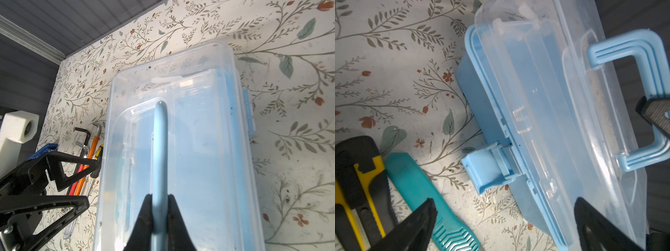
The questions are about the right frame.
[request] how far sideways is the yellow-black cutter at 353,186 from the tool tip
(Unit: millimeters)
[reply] 127 mm to the left.
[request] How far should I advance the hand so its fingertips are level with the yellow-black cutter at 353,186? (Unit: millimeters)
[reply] Approximately 25 mm.
